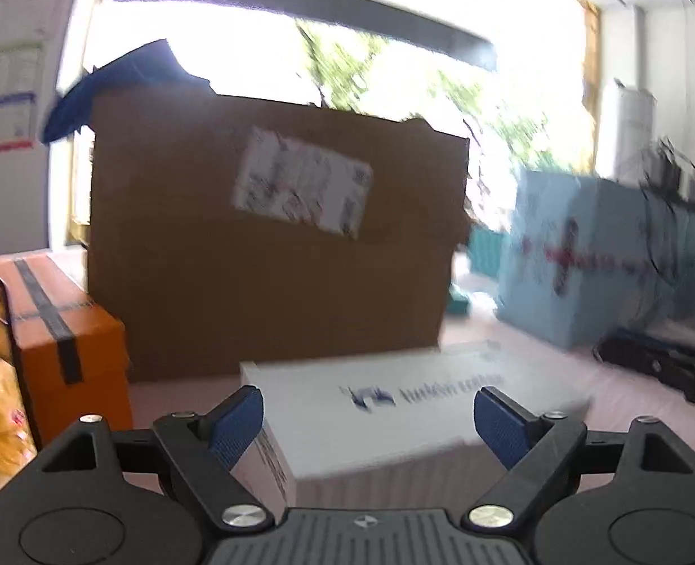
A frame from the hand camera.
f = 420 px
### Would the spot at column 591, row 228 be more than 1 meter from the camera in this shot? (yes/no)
no

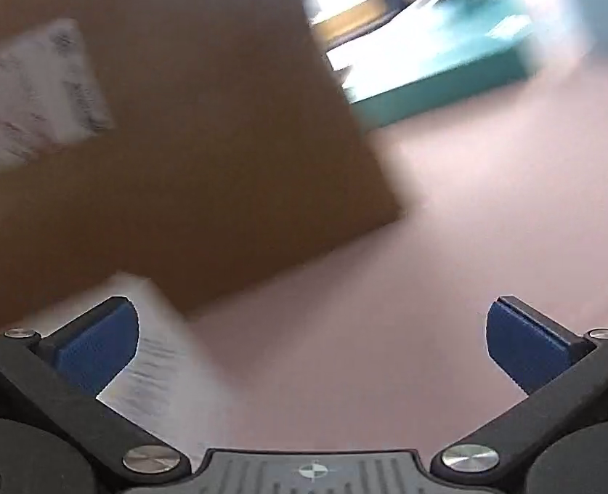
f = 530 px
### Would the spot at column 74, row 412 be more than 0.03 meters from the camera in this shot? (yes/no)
yes

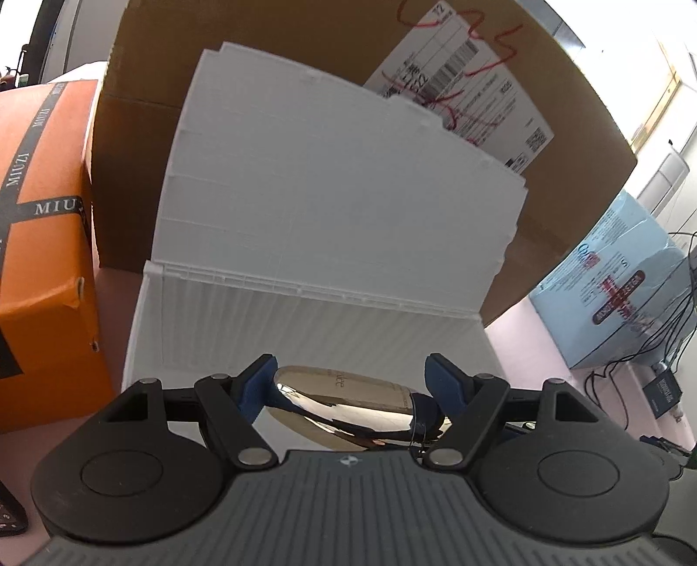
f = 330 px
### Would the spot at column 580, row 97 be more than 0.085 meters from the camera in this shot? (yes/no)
yes

